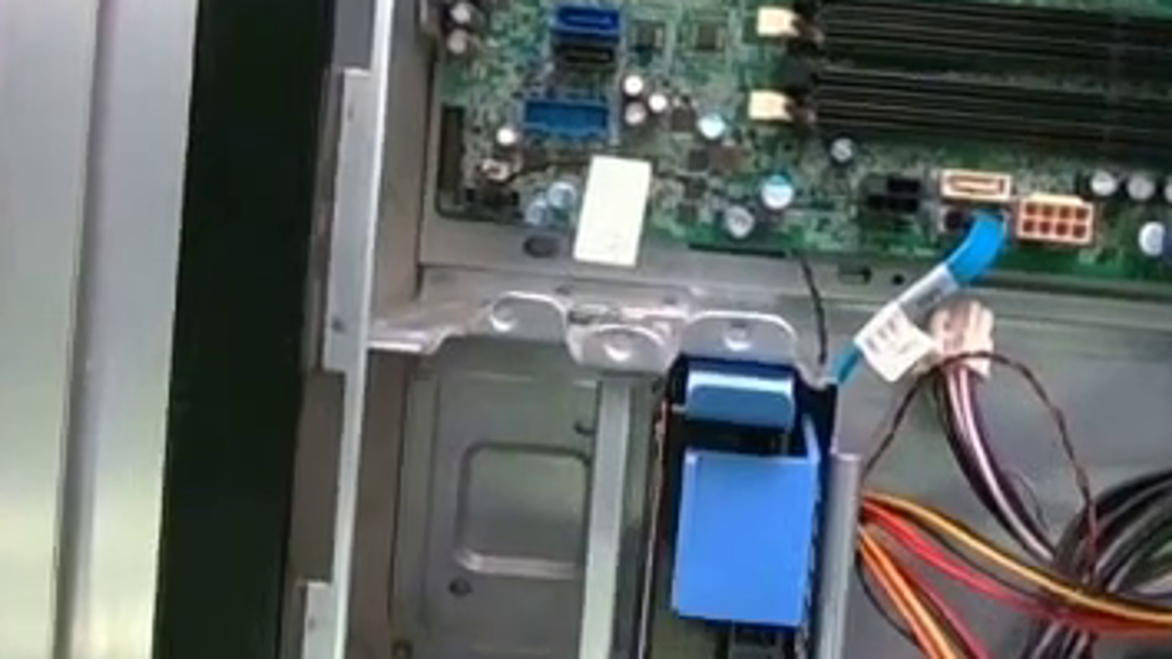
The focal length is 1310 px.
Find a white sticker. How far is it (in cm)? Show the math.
Location: (620, 183)
Edge pixels: (603, 261), (622, 160)
Size in the image = √((622 - 603)² + (261 - 160)²) = 103 px
Actual size ≈ 2.3 cm
Distance = focal length · actual size / size in the image = 1310 · 2.3 / 103 = 29.3 cm
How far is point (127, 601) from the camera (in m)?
0.367
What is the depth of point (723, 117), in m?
0.338
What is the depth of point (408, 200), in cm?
32.6
